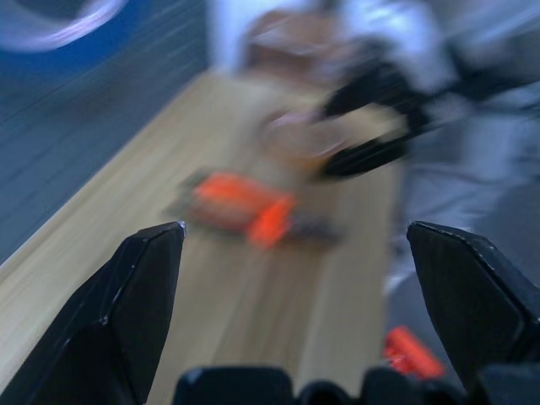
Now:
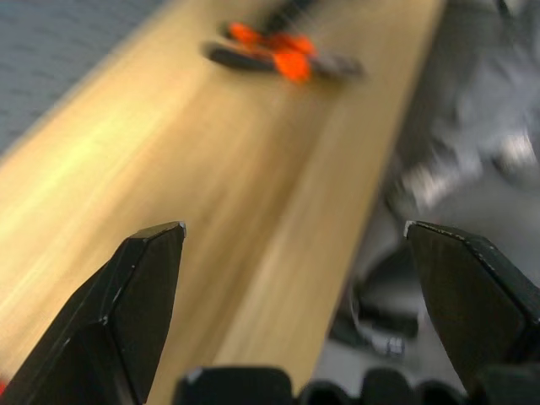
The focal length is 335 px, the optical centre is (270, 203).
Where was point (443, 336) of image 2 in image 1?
on the gripper
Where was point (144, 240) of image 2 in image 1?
on the gripper
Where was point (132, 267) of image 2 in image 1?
on the gripper
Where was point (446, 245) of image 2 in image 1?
on the gripper
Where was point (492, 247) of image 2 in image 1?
on the gripper
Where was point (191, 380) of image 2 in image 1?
on the gripper
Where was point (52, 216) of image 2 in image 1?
out of view
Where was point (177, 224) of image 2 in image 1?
on the gripper
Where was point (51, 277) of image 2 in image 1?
out of view
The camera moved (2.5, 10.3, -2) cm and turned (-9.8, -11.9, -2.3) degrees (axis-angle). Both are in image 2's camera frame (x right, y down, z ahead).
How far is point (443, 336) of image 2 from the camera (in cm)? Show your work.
In image 1: it moves with the camera, so can't triangulate
Depth by eye: about 8.4 cm
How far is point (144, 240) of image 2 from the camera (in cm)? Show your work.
In image 1: it moves with the camera, so can't triangulate
Depth by eye: about 7.8 cm
